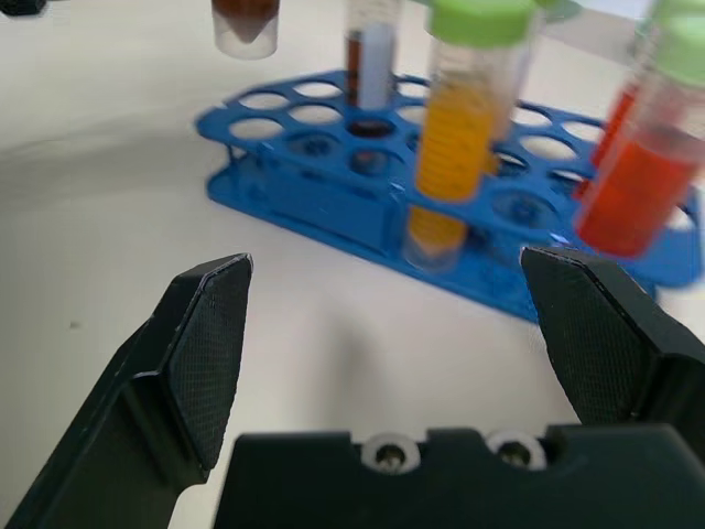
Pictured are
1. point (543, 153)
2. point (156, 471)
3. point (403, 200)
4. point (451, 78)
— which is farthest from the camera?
point (543, 153)

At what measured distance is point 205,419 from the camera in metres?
0.071

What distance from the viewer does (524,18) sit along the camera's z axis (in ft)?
0.470

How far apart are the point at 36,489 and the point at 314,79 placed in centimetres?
27.4

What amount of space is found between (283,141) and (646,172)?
156 mm

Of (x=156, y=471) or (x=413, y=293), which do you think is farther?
(x=413, y=293)

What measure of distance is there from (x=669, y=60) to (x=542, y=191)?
0.251 ft

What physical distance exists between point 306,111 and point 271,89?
0.091 ft

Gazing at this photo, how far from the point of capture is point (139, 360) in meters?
0.062

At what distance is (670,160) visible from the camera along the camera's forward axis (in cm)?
14.4

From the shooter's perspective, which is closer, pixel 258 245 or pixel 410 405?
pixel 410 405

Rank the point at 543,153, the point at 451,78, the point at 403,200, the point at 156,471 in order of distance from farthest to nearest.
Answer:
1. the point at 543,153
2. the point at 403,200
3. the point at 451,78
4. the point at 156,471

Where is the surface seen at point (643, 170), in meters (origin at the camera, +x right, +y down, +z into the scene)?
(0.101, -0.032, 0.149)

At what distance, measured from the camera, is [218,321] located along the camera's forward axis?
8.0 cm

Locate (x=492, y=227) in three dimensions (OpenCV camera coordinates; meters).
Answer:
(0.060, -0.015, 0.181)

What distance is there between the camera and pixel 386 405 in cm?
16.7

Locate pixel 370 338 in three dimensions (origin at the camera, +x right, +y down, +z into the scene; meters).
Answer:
(0.009, 0.032, 0.190)

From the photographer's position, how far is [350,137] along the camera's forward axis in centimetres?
22.7

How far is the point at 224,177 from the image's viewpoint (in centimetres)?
26.7

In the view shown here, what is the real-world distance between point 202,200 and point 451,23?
0.171 m

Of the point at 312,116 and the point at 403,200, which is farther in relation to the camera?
the point at 312,116

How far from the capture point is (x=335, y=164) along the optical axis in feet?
0.678

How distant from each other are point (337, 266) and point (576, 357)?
15.1 centimetres
